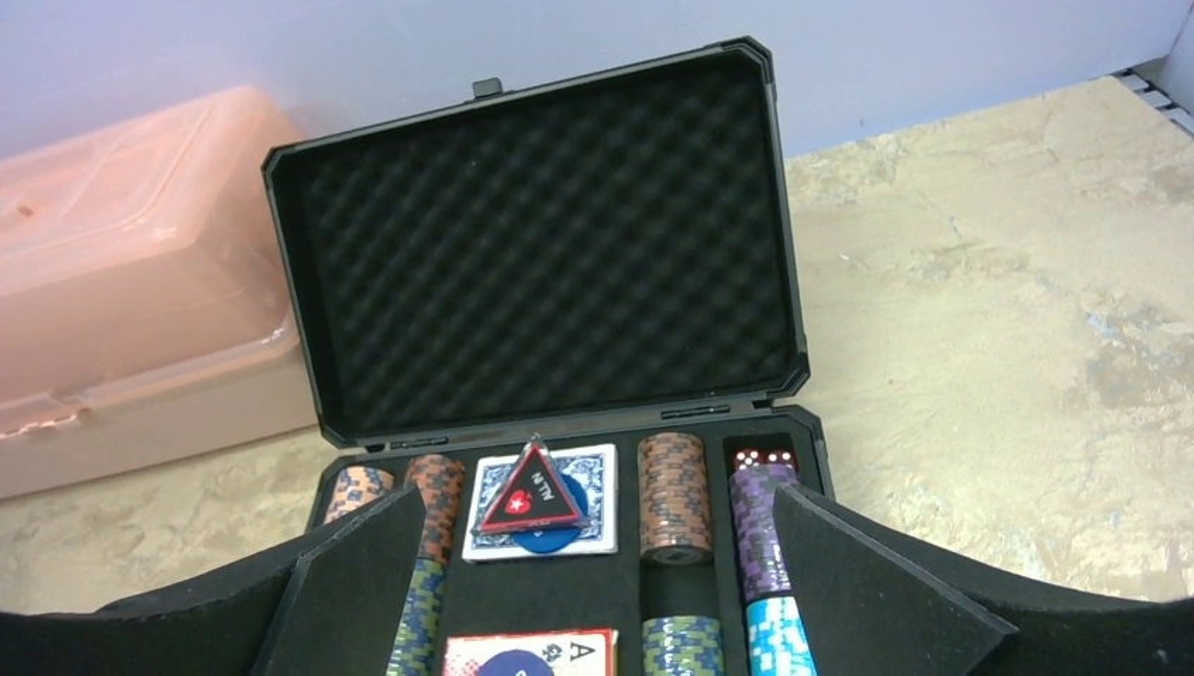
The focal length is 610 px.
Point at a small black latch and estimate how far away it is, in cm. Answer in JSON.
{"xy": [486, 88], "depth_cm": 37.0}
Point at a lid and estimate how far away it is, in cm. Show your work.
Pixel: (537, 233)
Edge pixels: (512, 91), (584, 414)
Span in the image = √((584 − 512)² + (414 − 91)²) = 331 px
Actual span ≈ 20.8 cm
Depth = focal length × actual span ÷ span in the image = 610 × 20.8 ÷ 331 = 38.3 cm
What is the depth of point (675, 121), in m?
0.371
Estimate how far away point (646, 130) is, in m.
0.375
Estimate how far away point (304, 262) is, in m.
0.421
